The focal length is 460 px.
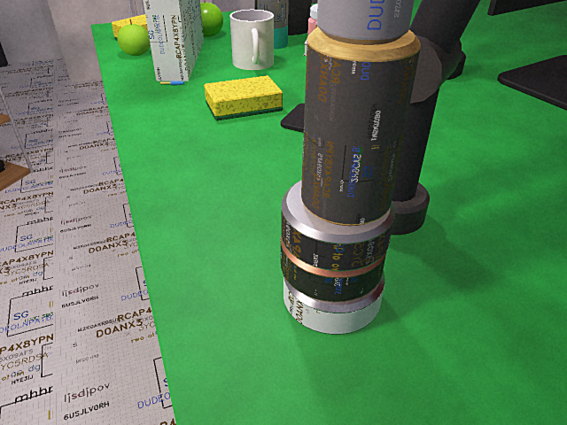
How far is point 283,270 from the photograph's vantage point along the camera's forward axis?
373 millimetres

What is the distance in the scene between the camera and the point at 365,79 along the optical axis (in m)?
0.25

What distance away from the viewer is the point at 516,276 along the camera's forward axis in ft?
1.41

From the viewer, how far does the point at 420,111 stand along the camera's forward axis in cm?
40.2

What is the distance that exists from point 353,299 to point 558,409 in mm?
161

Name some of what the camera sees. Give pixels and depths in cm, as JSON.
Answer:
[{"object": "sponge", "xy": [243, 97], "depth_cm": 66.7}]

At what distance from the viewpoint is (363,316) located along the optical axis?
367mm

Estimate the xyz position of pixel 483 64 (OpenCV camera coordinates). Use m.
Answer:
(0.375, -0.278, 0.866)

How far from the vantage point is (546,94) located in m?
0.73

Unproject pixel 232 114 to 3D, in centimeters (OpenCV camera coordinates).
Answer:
(-7.5, -14.4, 67.8)

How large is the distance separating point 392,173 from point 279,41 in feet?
2.27

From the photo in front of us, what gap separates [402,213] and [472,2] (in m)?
0.19

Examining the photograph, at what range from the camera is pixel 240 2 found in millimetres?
3042

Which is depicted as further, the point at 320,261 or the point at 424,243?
the point at 424,243

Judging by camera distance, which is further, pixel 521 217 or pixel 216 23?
pixel 216 23

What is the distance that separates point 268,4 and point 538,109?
0.51 m

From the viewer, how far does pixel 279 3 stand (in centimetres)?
87.3

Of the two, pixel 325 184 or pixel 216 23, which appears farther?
pixel 216 23
